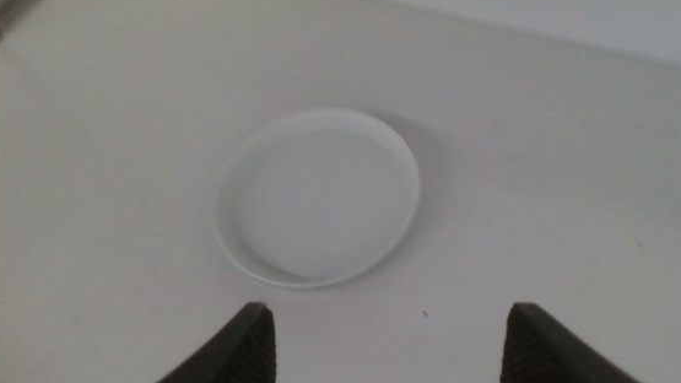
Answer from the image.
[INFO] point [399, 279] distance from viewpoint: 45.9 cm
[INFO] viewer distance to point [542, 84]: 53.5 cm
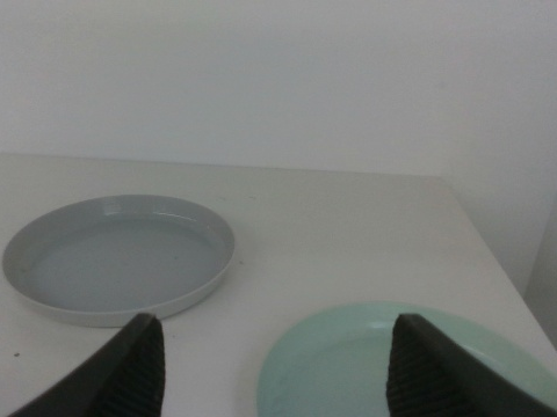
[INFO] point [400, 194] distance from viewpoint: 60.4 cm
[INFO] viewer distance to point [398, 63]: 59.1 cm
